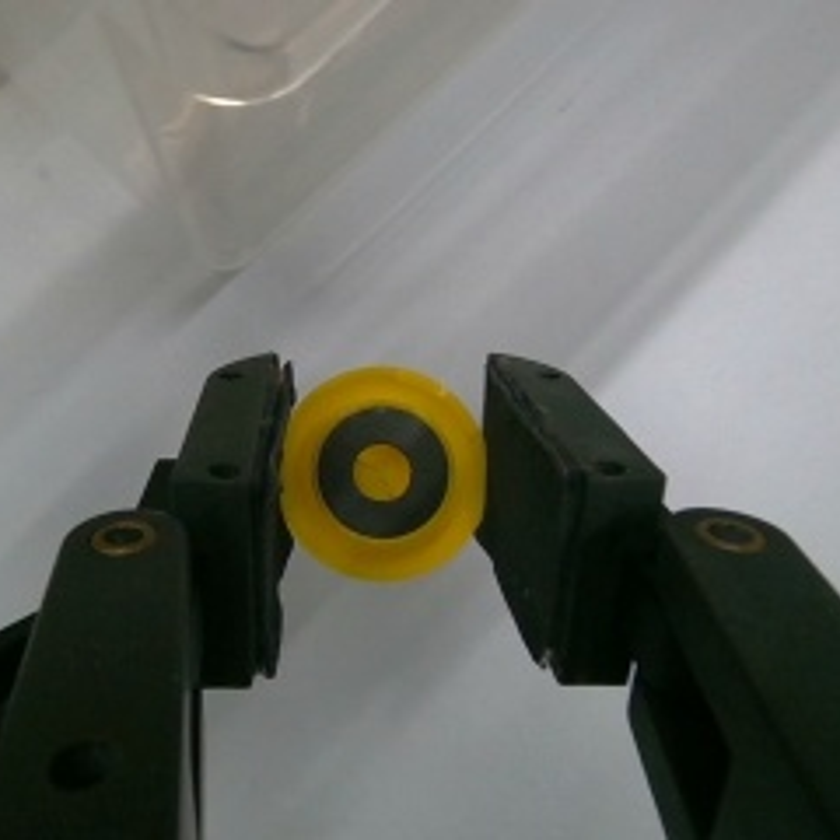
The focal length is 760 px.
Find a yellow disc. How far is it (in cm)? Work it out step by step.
Position in the image: (376, 393)
Edges: (383, 369), (383, 579)
Size in the image = 579 - 369 = 210 px
True size: about 2.6 cm
Depth = focal length * true size / size in the image = 760 * 2.6 / 210 = 9.4 cm
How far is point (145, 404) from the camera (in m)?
0.147
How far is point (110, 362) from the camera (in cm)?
14.8
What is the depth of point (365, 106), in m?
0.158
